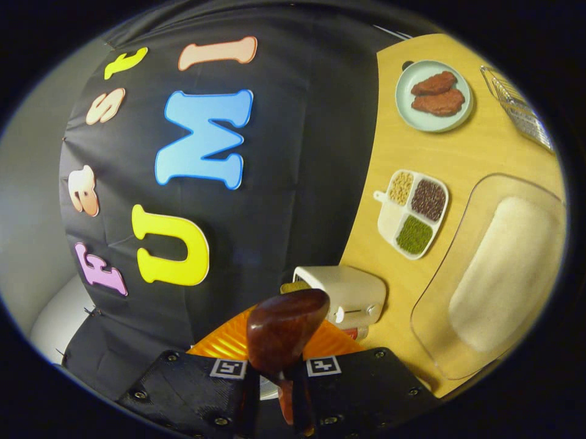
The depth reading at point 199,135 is 19 inches.
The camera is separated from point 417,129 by 12 inches.
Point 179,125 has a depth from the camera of 18 inches.
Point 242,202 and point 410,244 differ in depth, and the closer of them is point 410,244.
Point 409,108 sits 12 inches from the camera.
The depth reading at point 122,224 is 21 inches.
